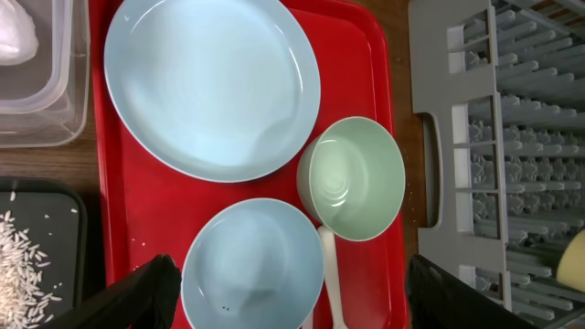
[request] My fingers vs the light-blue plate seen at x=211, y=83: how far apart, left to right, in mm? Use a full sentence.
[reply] The left-right offset of the light-blue plate seen at x=211, y=83 with respect to the end effector is 72 mm to the left.
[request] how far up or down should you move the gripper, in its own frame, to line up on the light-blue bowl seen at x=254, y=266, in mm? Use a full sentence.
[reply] In the gripper frame, the vertical correction needed to align with the light-blue bowl seen at x=254, y=266 is 132 mm down.
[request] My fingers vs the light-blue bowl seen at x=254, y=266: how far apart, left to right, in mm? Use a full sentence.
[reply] The left-right offset of the light-blue bowl seen at x=254, y=266 with respect to the end effector is 35 mm to the left.
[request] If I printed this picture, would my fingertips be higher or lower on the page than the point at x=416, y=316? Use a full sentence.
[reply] The fingertips are higher in the picture.
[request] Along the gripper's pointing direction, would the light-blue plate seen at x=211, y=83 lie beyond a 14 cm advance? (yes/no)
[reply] Yes.
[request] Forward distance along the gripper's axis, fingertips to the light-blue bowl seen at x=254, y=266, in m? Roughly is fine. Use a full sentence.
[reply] Along where the gripper points, the separation between its tips and the light-blue bowl seen at x=254, y=266 is 0.13 m.
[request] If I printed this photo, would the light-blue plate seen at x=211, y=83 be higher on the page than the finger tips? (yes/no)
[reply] Yes.
